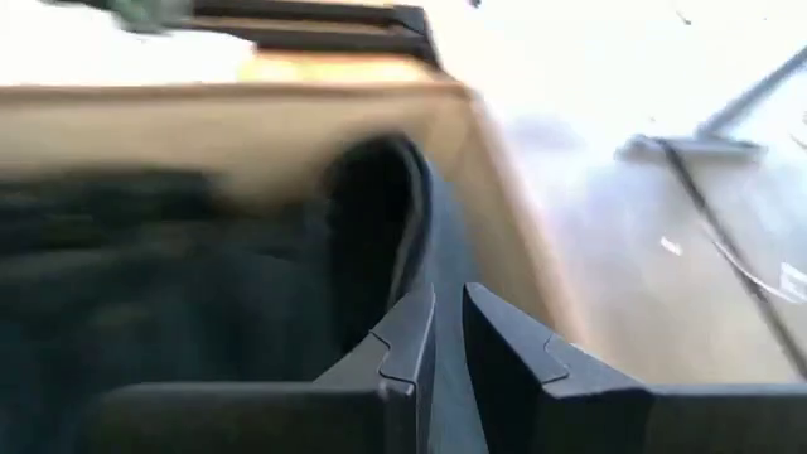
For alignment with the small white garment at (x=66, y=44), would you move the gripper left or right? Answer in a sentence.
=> Horizontally, the small white garment at (x=66, y=44) is offset from the gripper to the left.
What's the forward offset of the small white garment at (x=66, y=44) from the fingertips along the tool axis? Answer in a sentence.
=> The forward distance from the fingertips along the approach axis to the small white garment at (x=66, y=44) is 12 inches.
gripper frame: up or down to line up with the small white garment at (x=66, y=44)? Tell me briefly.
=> It's up.
